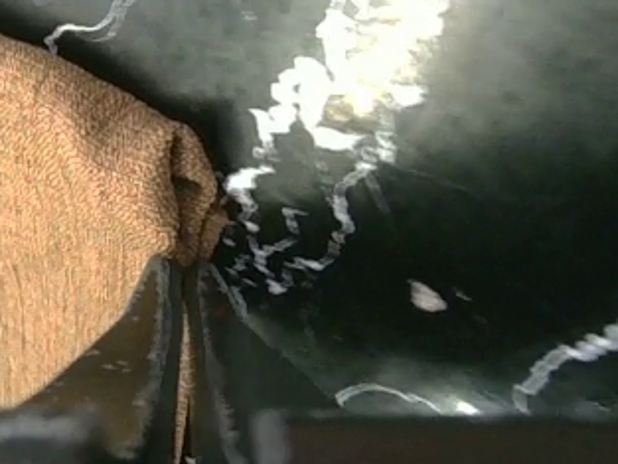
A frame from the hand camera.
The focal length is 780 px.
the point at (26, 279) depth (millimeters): 174
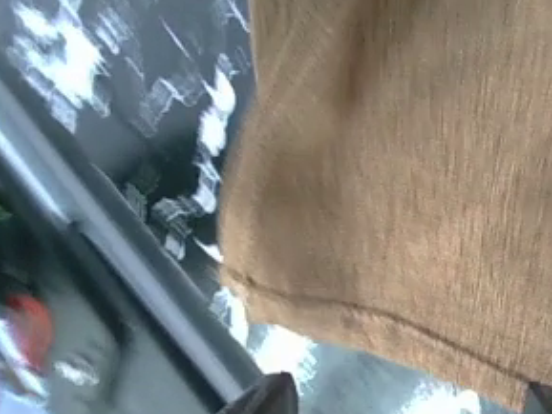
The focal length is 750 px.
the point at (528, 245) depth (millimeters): 186
